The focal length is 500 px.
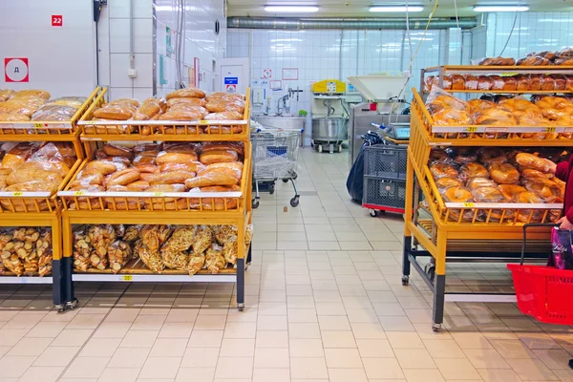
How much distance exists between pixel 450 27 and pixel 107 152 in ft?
36.6

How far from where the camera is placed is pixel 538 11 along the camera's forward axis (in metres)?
11.2

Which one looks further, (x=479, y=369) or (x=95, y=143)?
(x=95, y=143)

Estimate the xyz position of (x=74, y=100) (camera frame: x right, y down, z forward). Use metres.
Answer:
(-1.59, -0.68, 3.74)

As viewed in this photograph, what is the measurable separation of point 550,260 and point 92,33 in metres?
4.30

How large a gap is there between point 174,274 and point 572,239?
2397mm

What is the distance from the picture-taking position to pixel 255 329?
314 centimetres

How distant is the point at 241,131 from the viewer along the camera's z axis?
3.45 metres

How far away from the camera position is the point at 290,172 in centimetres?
675

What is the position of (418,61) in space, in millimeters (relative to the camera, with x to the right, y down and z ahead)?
(3530, -3453, 13312)

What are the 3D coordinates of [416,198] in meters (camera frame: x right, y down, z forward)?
(1.01, 0.06, 3.86)

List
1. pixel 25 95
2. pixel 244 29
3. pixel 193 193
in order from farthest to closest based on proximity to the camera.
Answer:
1. pixel 244 29
2. pixel 25 95
3. pixel 193 193

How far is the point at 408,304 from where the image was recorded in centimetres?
360

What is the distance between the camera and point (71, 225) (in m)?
3.34

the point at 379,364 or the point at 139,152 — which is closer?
the point at 379,364

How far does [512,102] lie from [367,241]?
2147mm

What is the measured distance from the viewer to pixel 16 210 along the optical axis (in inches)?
128

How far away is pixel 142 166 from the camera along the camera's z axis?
351 centimetres

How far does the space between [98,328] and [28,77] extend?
9.93 feet

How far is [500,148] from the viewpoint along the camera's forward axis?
11.8 ft

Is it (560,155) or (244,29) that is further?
(244,29)

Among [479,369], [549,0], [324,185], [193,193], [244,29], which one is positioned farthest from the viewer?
[244,29]

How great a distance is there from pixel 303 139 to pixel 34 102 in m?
10.7
